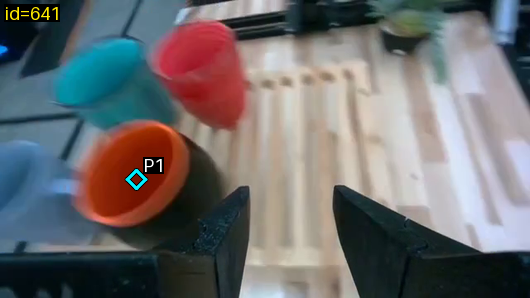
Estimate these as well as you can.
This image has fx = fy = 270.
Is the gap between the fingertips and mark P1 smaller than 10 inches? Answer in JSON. {"estimate": true}
